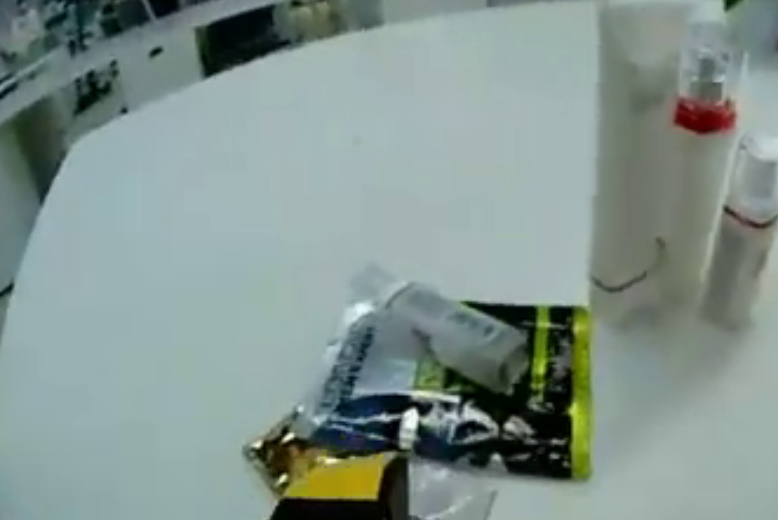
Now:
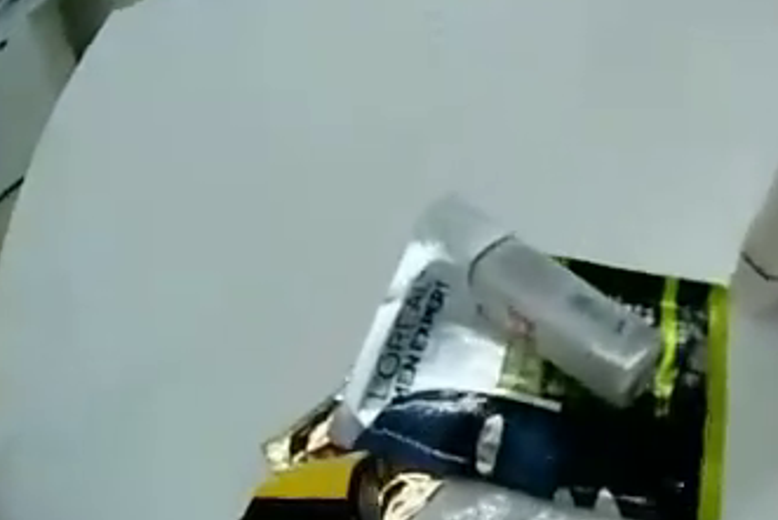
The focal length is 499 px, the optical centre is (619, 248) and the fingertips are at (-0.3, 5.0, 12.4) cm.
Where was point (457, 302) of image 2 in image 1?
[383, 338]
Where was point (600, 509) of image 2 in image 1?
[492, 468]
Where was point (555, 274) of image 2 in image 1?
[448, 303]
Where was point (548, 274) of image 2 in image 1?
[442, 303]
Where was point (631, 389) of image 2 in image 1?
[502, 375]
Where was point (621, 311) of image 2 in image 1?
[491, 320]
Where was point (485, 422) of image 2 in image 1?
[404, 414]
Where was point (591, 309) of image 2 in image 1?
[468, 320]
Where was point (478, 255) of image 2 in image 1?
[391, 298]
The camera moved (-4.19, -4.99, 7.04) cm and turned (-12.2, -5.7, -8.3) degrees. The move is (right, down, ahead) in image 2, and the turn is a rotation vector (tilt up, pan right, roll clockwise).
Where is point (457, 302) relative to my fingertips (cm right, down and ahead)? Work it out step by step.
In image 1: (383, 338)
Lens distortion: noticeable, but triangulation still works here
Corrected for the turn = (383, 338) rotated by (12.2, 5.7, 8.3) degrees = (440, 200)
Disparity in y = 200 - 302 = -102 px
Pixels from centre = 200 - 248 = -48 px
Depth = (focal length * move down - pixels from centre * move ahead) / disparity = (499 * (-4.99) - (-48) * 7.04) / (-102) = (-2490.01 - (-337.92)) / (-102) = -2152.09 / (-102) = 21.1 cm
Right of the camera ~ -7.1 cm
Down from the camera ~ 2.4 cm
From the fingertips = (right, down, depth) - fingertips = (-7.1, 2.4, 21.1) - (-0.3, 5.0, 12.4) = (-6.8, -2.6, 8.7) cm
Is that point where the fingertips would close? no
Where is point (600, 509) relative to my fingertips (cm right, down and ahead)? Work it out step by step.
In image 1: (492, 468)
Lens distortion: noticeable, but triangulation still works here
Corrected for the turn = (492, 468) rotated by (12.2, 5.7, 8.3) degrees = (529, 332)
Disparity in y = 332 - 509 = -177 px
Pixels from centre = 332 - 248 = 84 px
Depth = (focal length * move down - pixels from centre * move ahead) / disparity = (499 * (-4.99) - 84 * 7.04) / (-177) = (-2490.01 - 591.36) / (-177) = -3081.37 / (-177) = 17.4 cm
Right of the camera ~ -0.7 cm
Down from the camera ~ 10.1 cm
From the fingertips = (right, down, depth) - fingertips = (-0.7, 10.1, 17.4) - (-0.3, 5.0, 12.4) = (-0.4, 5.1, 5.0) cm
Is that point where the fingertips would close? no
